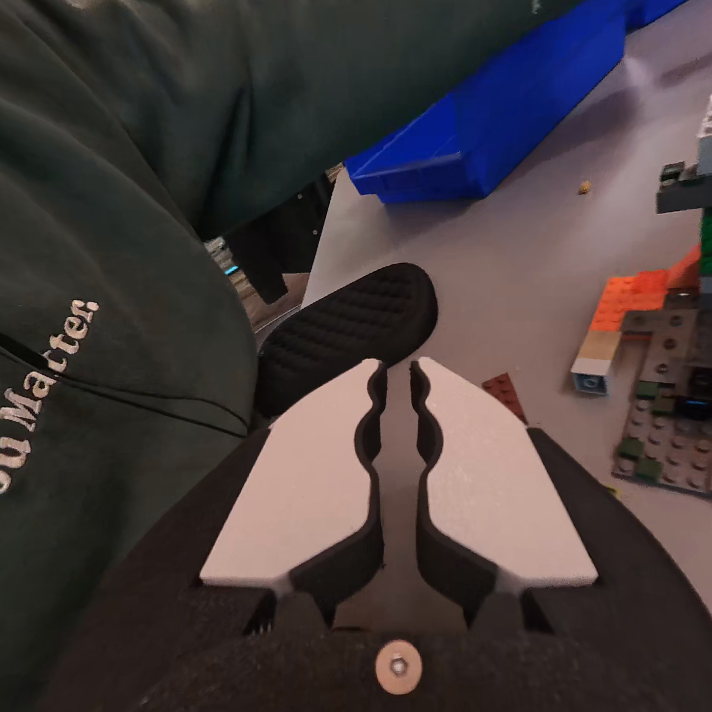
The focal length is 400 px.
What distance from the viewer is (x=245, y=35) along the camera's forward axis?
0.320 metres

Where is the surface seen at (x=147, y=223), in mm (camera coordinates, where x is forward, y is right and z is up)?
(299, -140, 88)

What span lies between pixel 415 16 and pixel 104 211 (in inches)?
10.12

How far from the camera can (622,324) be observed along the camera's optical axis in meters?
0.199

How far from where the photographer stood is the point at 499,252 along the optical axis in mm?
324

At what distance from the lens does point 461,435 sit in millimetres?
89

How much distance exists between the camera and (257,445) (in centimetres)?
9.1

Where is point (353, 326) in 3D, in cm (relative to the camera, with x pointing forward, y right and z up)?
(33.1, 0.0, 2.1)

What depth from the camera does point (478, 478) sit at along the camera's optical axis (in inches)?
3.04

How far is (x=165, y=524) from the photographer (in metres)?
0.074

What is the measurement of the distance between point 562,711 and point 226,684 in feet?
0.131

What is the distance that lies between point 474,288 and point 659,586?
0.890 ft

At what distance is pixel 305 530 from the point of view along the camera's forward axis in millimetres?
70

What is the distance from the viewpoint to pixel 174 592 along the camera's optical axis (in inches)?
2.43

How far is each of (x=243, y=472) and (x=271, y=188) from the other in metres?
0.347

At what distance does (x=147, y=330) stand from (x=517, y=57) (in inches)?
15.26

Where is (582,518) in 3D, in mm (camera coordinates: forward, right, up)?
(66, 42, -30)

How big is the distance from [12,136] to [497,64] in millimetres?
354
